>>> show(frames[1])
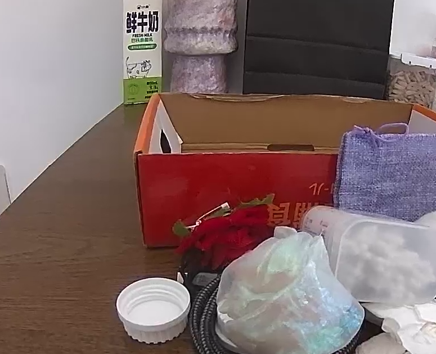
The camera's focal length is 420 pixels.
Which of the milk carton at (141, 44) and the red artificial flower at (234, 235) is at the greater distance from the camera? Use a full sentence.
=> For the milk carton at (141, 44) versus the red artificial flower at (234, 235), the deeper object is the milk carton.
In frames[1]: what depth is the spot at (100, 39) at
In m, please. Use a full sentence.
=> The camera sees the spot at (100, 39) at a depth of 0.834 metres.
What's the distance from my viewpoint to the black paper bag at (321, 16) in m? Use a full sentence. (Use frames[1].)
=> The z-distance from the camera to the black paper bag at (321, 16) is 0.690 metres.
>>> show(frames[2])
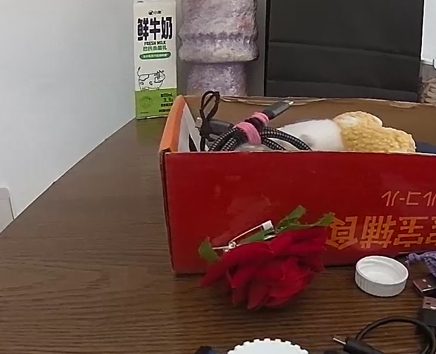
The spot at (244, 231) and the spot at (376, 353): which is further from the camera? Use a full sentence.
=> When the spot at (244, 231) and the spot at (376, 353) are compared by camera distance, the farther is the spot at (244, 231).
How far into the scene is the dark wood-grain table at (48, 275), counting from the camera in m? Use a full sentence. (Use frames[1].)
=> Seen from the camera, the dark wood-grain table at (48, 275) lies at a depth of 0.273 metres.
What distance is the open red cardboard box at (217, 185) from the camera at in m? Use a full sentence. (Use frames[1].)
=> The scene depth at the open red cardboard box at (217, 185) is 0.285 metres.
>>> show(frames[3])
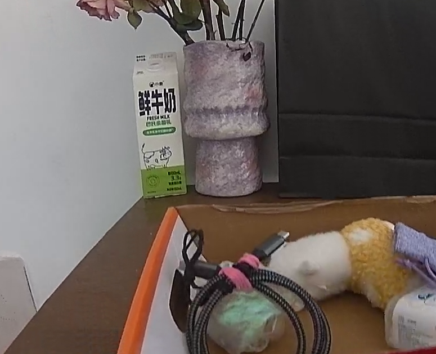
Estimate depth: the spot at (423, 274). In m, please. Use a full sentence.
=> The estimated depth of the spot at (423, 274) from the camera is 0.249 metres.
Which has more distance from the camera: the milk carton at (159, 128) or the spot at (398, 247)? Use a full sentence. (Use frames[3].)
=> For the spot at (398, 247) versus the milk carton at (159, 128), the deeper object is the milk carton at (159, 128).
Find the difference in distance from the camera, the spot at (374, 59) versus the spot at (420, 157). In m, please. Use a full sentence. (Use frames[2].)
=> The range offset of the spot at (374, 59) beyond the spot at (420, 157) is 0.432 metres.
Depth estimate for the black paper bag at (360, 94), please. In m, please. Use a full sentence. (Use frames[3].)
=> The distance from the camera to the black paper bag at (360, 94) is 0.594 metres.
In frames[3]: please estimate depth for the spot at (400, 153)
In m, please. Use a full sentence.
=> The range from the camera to the spot at (400, 153) is 0.596 metres.
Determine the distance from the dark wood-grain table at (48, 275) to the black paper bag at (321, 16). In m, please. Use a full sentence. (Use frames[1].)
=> The distance from the dark wood-grain table at (48, 275) to the black paper bag at (321, 16) is 0.619 metres.
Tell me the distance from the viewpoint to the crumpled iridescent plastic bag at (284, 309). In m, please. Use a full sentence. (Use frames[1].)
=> Measured from the camera, the crumpled iridescent plastic bag at (284, 309) is 0.162 metres away.
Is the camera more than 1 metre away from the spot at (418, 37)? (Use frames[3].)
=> no
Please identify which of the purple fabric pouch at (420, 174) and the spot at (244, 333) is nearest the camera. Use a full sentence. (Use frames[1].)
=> The nearer to the camera, of the purple fabric pouch at (420, 174) and the spot at (244, 333), is the spot at (244, 333).
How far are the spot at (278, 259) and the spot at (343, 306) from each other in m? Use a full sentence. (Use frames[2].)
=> The spot at (278, 259) and the spot at (343, 306) sit about 0.052 metres from each other.
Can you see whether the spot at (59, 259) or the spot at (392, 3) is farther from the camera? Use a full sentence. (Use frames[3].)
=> Measured from the camera, the farther of the spot at (59, 259) and the spot at (392, 3) is the spot at (59, 259).
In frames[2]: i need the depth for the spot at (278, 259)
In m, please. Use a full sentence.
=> Relative to the camera, the spot at (278, 259) sits at a depth of 0.183 metres.
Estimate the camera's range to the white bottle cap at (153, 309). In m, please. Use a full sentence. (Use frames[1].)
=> Along the camera's viewing axis, the white bottle cap at (153, 309) is 0.221 metres out.
